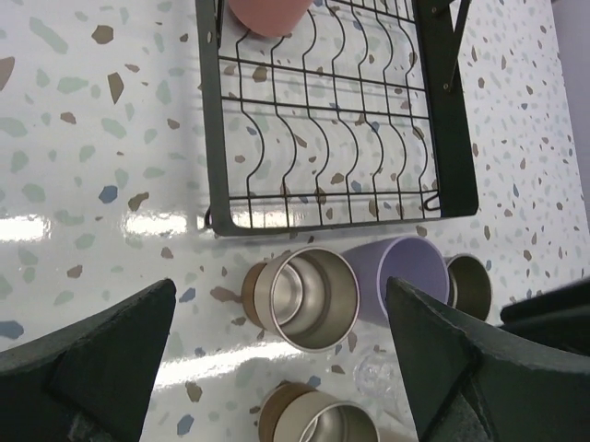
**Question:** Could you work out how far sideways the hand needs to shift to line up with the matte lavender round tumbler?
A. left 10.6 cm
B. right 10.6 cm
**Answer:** B

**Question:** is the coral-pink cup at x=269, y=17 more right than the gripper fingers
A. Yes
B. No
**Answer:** B

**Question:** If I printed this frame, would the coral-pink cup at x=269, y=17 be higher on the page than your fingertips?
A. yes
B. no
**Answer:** A

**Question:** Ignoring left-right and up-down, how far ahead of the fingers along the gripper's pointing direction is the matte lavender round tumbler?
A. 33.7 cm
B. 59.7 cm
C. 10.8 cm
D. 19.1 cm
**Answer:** C

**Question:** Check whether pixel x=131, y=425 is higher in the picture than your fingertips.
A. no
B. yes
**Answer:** A

